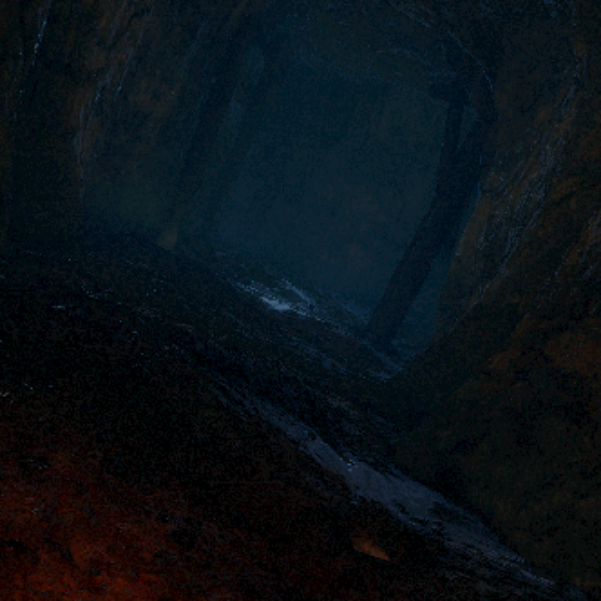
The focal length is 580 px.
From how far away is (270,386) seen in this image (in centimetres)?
498

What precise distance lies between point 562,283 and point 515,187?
10.1 ft

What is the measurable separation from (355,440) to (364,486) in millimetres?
849

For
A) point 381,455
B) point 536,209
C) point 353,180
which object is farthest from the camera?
point 353,180

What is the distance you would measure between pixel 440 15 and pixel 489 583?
7654 mm

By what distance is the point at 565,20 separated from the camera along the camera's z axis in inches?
299

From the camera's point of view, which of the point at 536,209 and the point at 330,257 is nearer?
the point at 536,209

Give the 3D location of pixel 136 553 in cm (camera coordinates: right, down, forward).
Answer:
(-64, 99, 210)

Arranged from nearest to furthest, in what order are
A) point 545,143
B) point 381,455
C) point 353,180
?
point 381,455
point 545,143
point 353,180

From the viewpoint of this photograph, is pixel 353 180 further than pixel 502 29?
Yes

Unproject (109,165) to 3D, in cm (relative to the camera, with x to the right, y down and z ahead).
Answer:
(-297, -203, 902)

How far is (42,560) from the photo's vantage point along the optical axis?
1.84m

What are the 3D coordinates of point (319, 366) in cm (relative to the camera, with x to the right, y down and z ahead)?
(19, 76, 645)

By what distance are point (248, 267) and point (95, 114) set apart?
4.71m

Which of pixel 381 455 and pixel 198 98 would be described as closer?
pixel 381 455

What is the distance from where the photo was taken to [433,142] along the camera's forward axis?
574 inches

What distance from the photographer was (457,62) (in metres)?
9.71

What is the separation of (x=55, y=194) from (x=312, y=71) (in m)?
9.97

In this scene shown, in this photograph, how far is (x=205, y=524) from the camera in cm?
263

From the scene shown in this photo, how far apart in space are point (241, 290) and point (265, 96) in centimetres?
533

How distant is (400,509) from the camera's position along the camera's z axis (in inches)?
153

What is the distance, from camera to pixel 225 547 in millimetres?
2531

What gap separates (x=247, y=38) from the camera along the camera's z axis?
9938 mm
